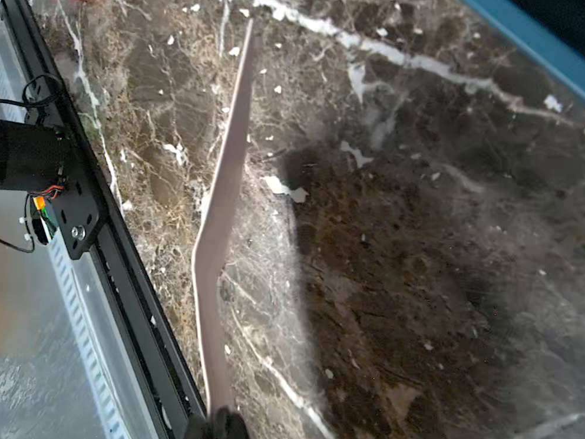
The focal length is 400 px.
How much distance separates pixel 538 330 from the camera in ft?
0.572

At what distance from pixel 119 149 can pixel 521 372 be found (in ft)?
0.980

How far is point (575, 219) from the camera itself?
6.63 inches

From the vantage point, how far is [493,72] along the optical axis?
18.0 cm

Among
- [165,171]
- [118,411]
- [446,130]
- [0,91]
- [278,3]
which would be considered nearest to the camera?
[446,130]

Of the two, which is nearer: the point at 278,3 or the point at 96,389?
the point at 278,3

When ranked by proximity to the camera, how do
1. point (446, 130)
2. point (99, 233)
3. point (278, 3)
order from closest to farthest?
point (446, 130), point (278, 3), point (99, 233)

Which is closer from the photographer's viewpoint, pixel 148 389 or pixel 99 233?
pixel 148 389

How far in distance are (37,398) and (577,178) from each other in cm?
49.9

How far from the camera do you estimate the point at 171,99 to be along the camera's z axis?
0.285m

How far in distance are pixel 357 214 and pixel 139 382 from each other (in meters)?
0.223

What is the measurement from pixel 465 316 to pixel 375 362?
1.83 inches

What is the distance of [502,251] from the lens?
0.590ft

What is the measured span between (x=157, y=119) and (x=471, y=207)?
0.720 feet

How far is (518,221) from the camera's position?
0.177 m

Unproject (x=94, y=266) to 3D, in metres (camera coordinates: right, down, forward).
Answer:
(-0.185, 0.041, 0.343)

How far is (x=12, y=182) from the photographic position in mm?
321

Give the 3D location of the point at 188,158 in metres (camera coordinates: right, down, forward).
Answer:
(-0.076, -0.041, 0.274)

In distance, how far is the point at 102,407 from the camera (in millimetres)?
335

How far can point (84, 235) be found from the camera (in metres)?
0.335

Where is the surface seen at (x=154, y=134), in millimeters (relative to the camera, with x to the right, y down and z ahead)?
(-110, -63, 296)

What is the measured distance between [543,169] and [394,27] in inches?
3.37

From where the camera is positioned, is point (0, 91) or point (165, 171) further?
point (0, 91)
